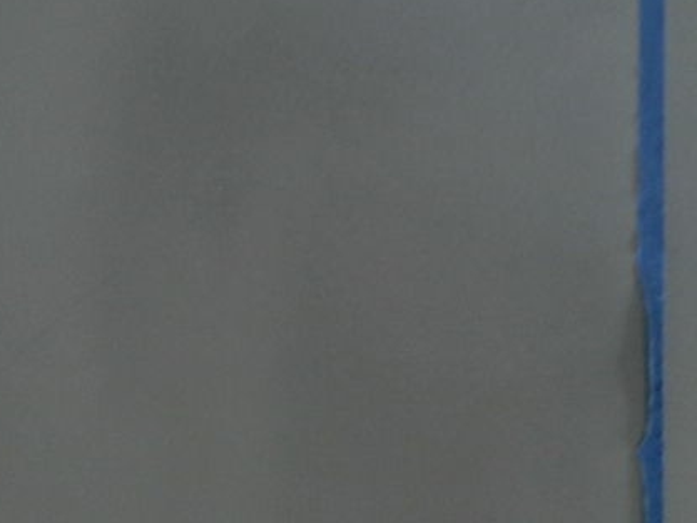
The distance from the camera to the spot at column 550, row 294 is 11.3 inches.
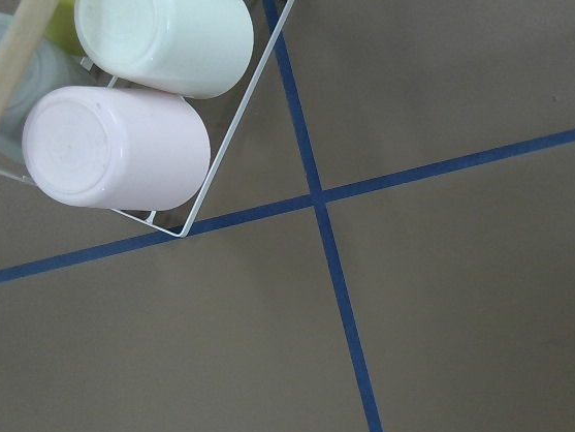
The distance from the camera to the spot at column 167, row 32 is 9.4 inches.
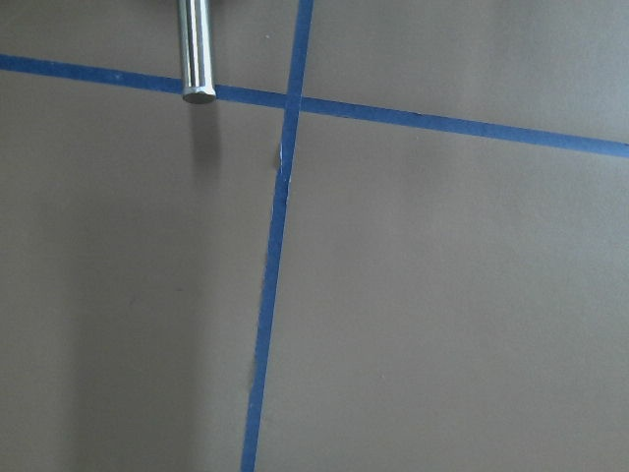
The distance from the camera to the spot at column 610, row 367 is 13.4 inches.
